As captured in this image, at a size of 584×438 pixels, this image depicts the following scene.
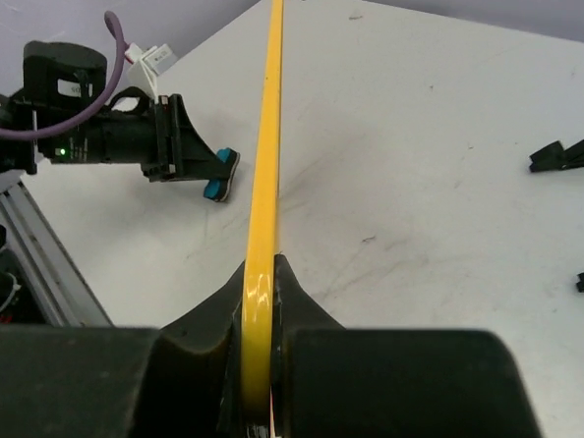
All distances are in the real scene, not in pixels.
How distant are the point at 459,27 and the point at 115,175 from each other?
2.003 ft

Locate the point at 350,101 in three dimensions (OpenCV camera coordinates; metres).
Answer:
(0.088, -0.178, 0.585)

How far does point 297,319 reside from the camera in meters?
0.084

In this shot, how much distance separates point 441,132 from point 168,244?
38.8 centimetres

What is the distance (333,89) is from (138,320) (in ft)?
1.443

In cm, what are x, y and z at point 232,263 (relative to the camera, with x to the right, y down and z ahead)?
(-7.2, 5.4, 46.4)

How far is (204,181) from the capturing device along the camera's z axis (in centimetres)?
56.2

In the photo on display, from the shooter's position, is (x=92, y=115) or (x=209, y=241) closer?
(x=92, y=115)

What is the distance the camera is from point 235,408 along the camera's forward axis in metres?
0.060

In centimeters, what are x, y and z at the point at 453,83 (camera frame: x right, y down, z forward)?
(23.1, -19.3, 55.1)

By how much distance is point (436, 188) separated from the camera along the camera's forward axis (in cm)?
45.6

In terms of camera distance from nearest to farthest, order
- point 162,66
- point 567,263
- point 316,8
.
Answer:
point 567,263 < point 162,66 < point 316,8

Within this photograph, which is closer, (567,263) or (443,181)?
(567,263)

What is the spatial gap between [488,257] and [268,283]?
14.08 inches

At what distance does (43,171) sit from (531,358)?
781mm

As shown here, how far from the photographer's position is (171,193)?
1.851ft

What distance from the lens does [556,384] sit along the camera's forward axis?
0.314 metres

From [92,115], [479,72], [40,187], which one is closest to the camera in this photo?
[92,115]

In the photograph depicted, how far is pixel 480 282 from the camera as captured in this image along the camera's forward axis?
0.378 meters

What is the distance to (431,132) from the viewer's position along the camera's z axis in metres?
0.508

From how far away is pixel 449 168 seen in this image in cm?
46.7

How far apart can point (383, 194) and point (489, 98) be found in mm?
208

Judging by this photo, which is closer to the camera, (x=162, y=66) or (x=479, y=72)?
(x=162, y=66)
